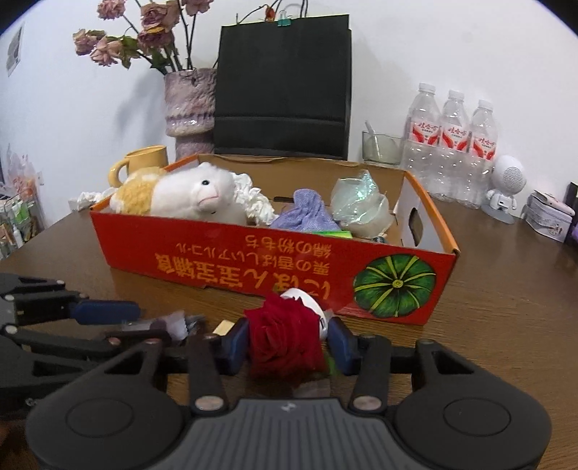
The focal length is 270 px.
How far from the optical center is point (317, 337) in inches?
5.79

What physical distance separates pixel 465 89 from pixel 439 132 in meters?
0.13

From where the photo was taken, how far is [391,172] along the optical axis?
34.2cm

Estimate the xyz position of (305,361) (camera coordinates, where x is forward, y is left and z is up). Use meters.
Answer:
(0.142, -0.008, -0.056)

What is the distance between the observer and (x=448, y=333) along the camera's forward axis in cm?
18.8

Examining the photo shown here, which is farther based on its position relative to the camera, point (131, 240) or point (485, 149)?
point (485, 149)

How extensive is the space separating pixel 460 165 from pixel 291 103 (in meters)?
0.34

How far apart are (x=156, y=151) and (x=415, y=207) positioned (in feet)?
1.56

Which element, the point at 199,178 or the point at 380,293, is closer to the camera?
the point at 380,293

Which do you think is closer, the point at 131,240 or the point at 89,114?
the point at 131,240

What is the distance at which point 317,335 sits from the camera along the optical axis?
0.484 feet

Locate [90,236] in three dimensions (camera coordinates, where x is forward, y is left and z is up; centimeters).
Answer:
(31.8, 29.8, 3.5)

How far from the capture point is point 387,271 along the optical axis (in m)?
0.17

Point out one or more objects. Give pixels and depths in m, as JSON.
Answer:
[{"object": "box", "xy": [224, 260], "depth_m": 0.200}]

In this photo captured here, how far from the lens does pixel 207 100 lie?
1.531 ft

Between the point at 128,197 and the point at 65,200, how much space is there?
1.24 meters

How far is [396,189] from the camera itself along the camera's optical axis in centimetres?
35.4

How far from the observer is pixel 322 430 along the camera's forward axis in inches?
1.85
